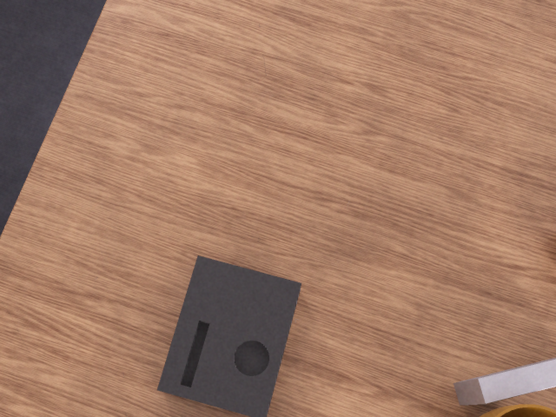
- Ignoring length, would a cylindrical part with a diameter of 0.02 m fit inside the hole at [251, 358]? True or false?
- true
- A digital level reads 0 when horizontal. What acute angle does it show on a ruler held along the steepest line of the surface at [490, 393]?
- 0°
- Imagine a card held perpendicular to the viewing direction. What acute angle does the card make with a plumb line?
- 75°
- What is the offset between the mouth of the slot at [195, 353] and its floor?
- 0.01 m
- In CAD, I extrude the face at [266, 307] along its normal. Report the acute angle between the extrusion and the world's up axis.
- 0°
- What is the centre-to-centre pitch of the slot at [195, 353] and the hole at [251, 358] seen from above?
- 0.05 m
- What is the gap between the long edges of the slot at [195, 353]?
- 0.01 m
